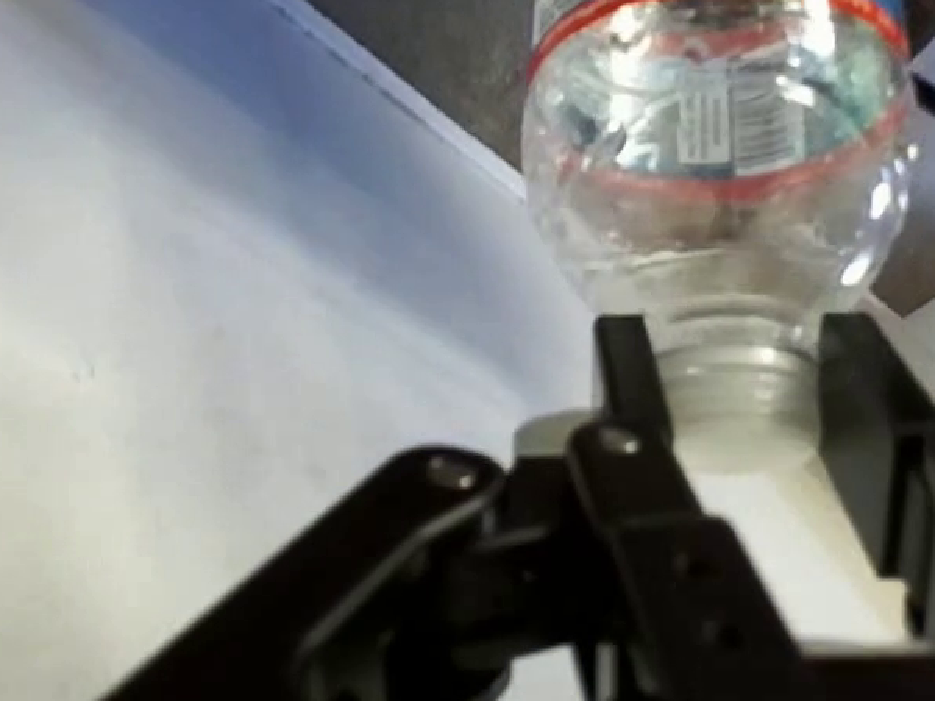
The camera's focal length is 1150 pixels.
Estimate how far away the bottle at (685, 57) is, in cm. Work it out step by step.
True size: about 6.0 cm
Edge pixels: (531, 57), (907, 57)
Size in pixels = 907 - 531 = 376 px
Depth = focal length * true size / size in pixels = 1150 * 6.0 / 376 = 18.4 cm
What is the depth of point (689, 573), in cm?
9.6
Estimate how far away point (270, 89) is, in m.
0.938
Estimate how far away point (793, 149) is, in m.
0.169
